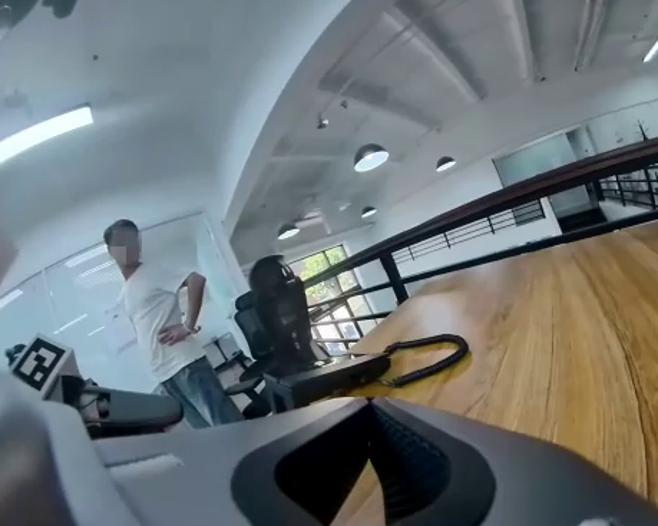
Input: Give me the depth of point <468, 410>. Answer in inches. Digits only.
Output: 7.3
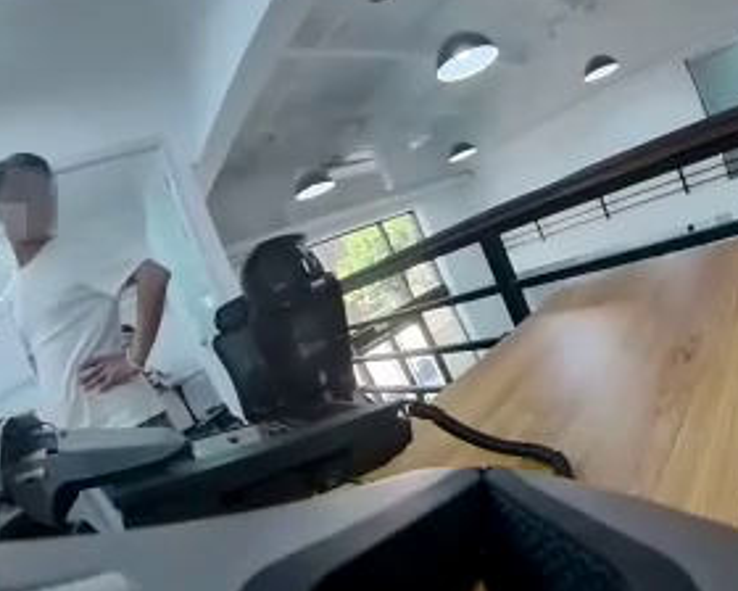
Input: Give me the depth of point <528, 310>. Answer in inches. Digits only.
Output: 44.6
